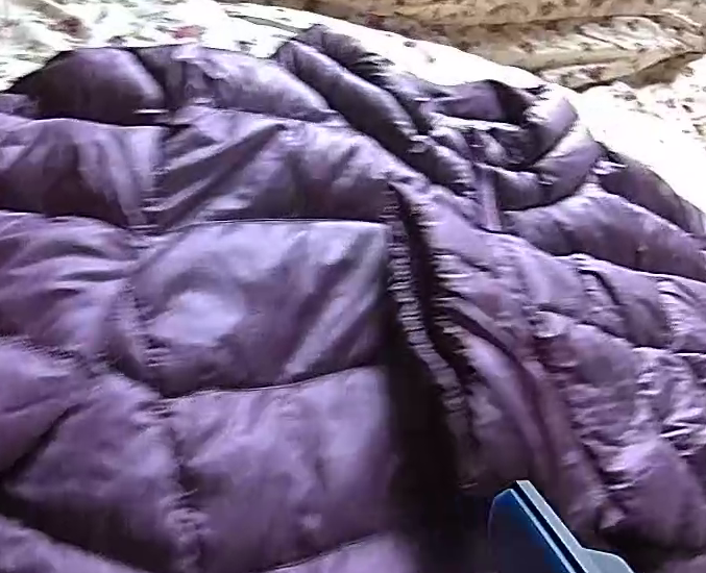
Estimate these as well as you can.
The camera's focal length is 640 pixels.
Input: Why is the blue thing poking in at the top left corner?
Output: The blue thing is actually at the bottom of the picture, right of center, not the top left.
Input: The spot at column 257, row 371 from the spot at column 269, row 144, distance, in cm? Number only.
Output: 9.9
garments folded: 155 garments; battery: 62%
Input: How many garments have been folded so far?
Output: So far, 155 garments have been folded.
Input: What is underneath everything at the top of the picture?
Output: Pale fabric with a small floral print
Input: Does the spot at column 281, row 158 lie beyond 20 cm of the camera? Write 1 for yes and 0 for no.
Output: 1
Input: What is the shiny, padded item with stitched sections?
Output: A purple puffer jacket
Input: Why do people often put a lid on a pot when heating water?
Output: A lid traps heat and steam, so the water boils faster.
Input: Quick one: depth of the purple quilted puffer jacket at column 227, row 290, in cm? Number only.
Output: 19.9
